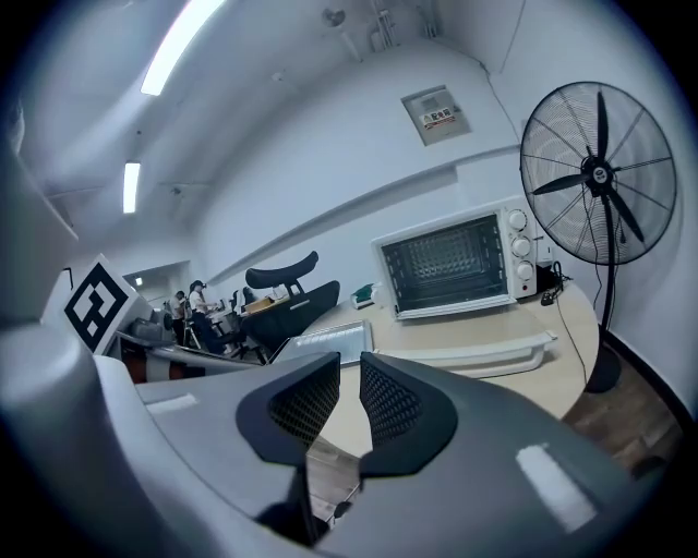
Prompt: Give me the depth of the tray at [323, 341]. Give it in metres.
Response: 0.54 meters

Prompt: What's the camera depth reading for the oven at [452, 262] (metres)?
Response: 0.42 meters

Prompt: Taking depth into account, what's the distance between the oven at [452, 262] and the tray at [323, 341] (metres)?
Response: 0.48 meters

Prompt: What's nearer the camera in this picture, the surface at [313, 291] or the surface at [319, 152]?
Response: the surface at [313, 291]

Prompt: Please tell me the depth of the surface at [214, 259] as seen from the camera. Give it in metres.
Response: 2.72 meters

